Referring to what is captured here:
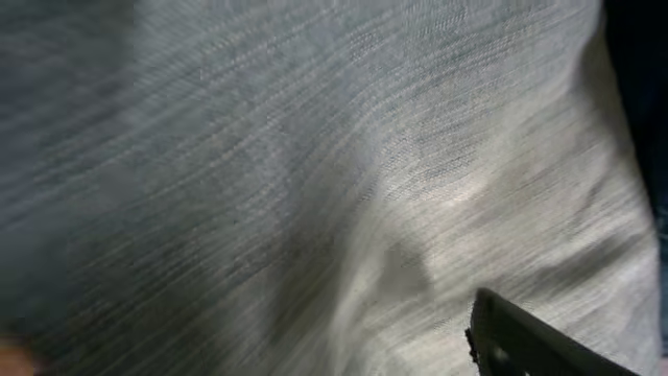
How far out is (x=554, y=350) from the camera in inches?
2.42

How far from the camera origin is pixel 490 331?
0.279 ft
